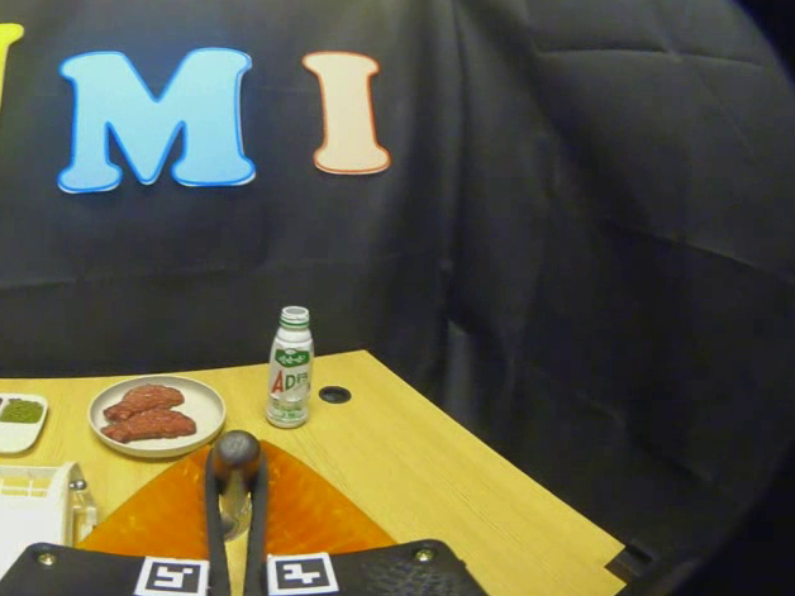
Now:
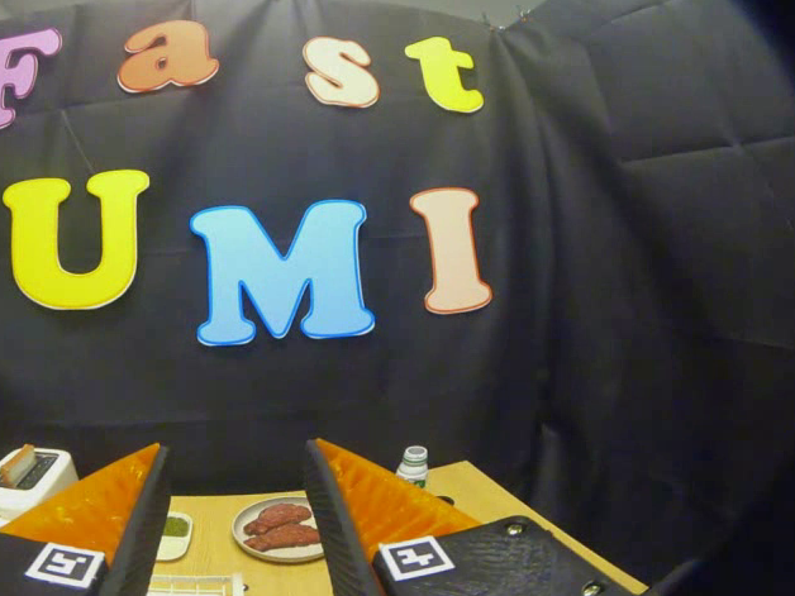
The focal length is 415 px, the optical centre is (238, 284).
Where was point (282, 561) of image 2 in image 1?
[144, 455]
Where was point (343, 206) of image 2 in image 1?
[227, 54]
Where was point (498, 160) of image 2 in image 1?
[406, 40]
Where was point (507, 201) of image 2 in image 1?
[412, 79]
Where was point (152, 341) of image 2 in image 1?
[12, 193]
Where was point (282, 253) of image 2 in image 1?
[156, 95]
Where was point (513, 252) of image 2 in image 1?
[417, 130]
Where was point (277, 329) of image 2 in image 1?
[146, 174]
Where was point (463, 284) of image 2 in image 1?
[358, 145]
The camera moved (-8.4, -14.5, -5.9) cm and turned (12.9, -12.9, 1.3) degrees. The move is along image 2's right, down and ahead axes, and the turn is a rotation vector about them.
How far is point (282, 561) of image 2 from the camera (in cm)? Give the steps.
Match in image 1: (144, 455)
Lens distortion: too large to triangulate
Depth ~ 50.3 cm
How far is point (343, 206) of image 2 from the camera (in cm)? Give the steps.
Match in image 1: (227, 54)
Lens distortion: too large to triangulate
Depth ~ 80.9 cm
